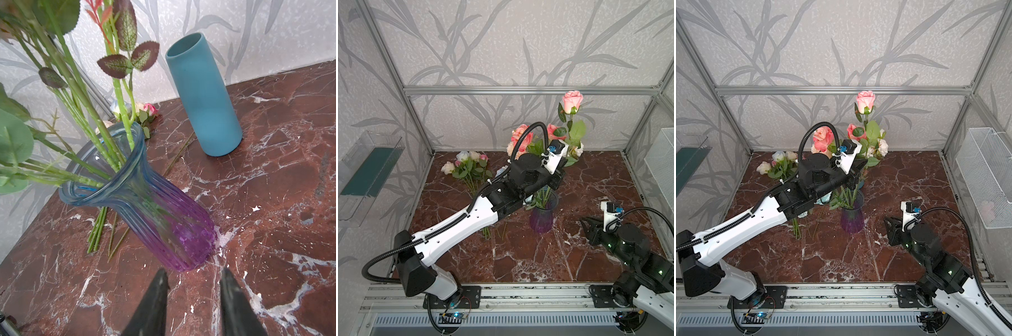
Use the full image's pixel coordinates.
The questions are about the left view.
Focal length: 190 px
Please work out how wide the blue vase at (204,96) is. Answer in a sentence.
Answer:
The real-world width of the blue vase at (204,96) is close to 8.4cm.
